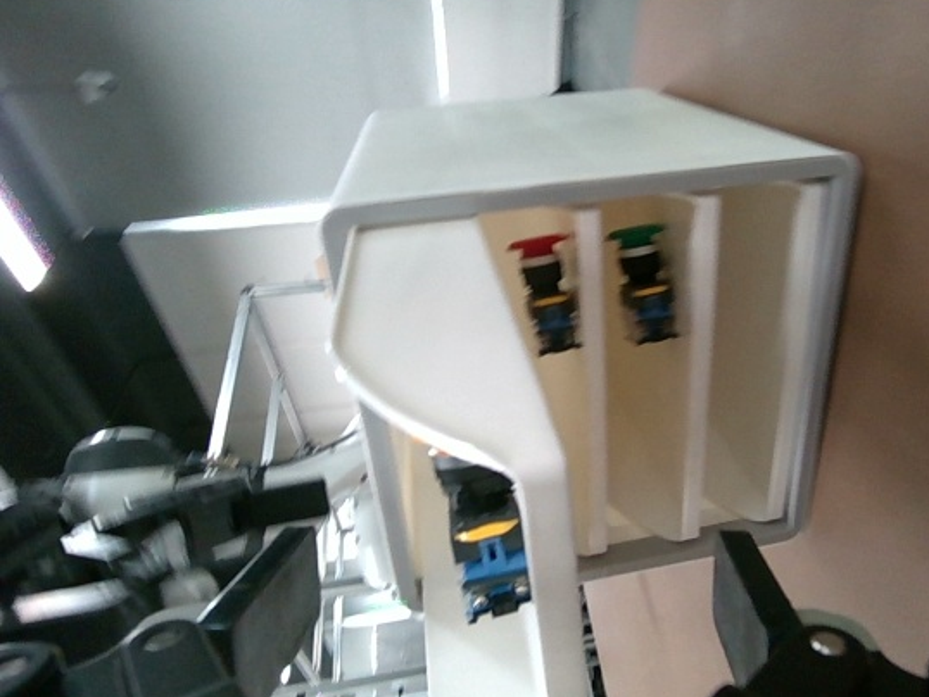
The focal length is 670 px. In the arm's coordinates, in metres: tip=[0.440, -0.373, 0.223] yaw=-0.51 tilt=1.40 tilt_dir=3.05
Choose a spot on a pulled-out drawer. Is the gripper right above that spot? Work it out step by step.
Pulled-out drawer: at (501, 411)
Spot straight below the gripper: right of the picture
Offset right in the picture ≈ -0.050 m
Offset up in the picture ≈ 0.010 m
Picture right, in the arm's axes = (cos(yaw), sin(yaw)) = (cos(-0.51), sin(-0.51)) = (0.873, -0.488)
Picture up, in the arm's axes = (-sin(yaw), cos(yaw)) = (0.488, 0.873)
Move = offset right · picture right + offset up · picture up = -0.050 · (0.873, -0.488) + 0.010 · (0.488, 0.873) = (-0.039, 0.033) m
New position = tip + move = (0.440, -0.373) + (-0.039, 0.033) = (0.401, -0.340) m
Length of the move = √((-0.039)² + 0.033²) = 0.051 m
Lined up (within 0.02 m)? 0.051 ≥ 0.02, so no
